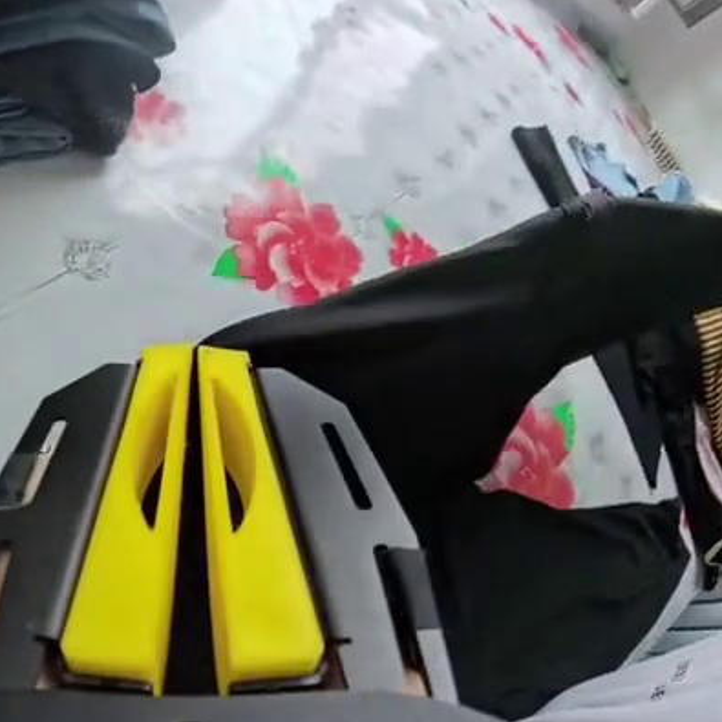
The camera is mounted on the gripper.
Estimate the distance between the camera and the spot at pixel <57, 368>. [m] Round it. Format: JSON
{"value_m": 0.31}
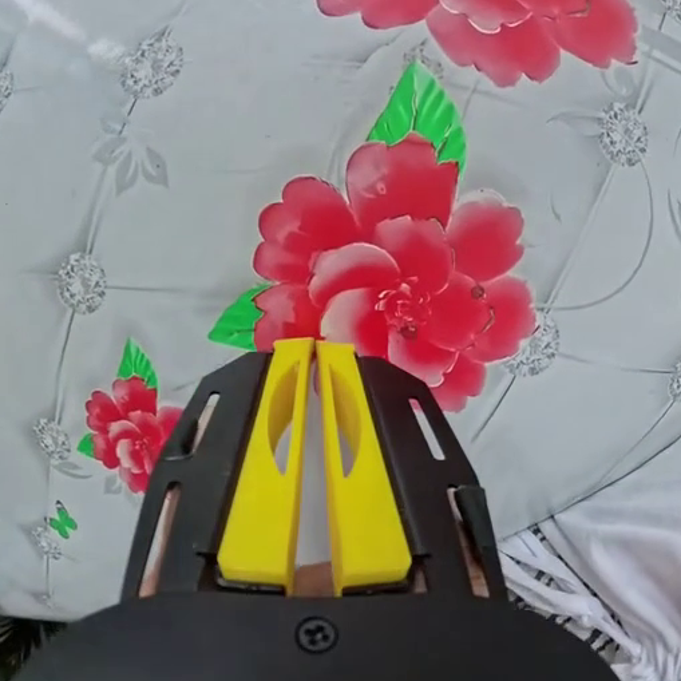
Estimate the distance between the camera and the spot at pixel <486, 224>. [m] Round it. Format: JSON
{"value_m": 0.17}
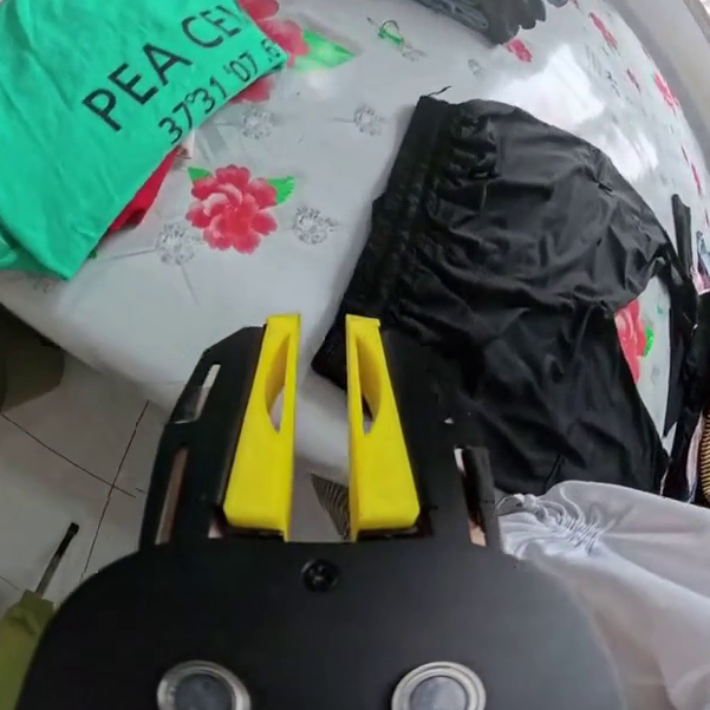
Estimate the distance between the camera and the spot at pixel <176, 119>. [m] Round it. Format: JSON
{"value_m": 0.19}
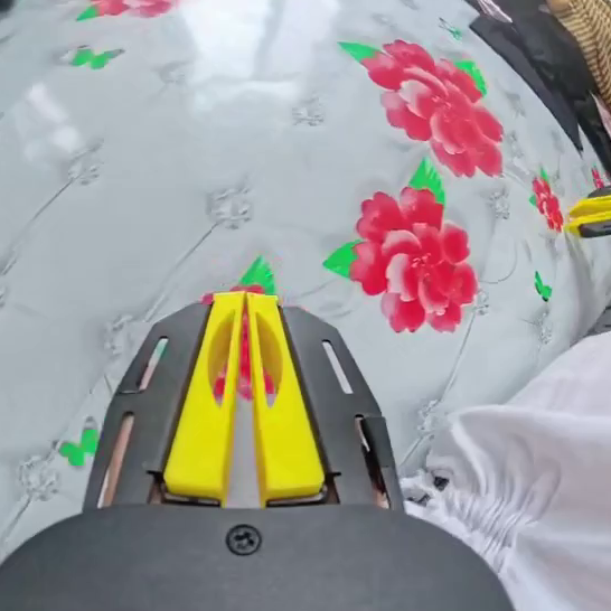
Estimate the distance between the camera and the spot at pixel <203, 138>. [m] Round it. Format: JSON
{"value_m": 0.23}
